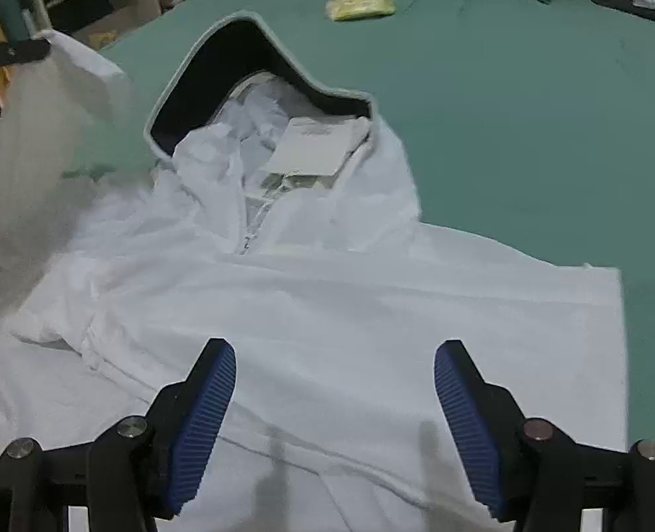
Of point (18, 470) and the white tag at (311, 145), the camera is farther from the white tag at (311, 145).
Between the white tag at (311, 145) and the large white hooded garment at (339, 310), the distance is 16 centimetres.
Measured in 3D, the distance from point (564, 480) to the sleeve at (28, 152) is 39 centimetres.
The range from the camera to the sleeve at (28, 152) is 27 centimetres.
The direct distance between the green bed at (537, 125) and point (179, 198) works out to 35 centimetres.
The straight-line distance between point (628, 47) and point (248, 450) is 79 centimetres.
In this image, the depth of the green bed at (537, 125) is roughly 35 centimetres.
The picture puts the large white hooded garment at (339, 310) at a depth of 24 centimetres.
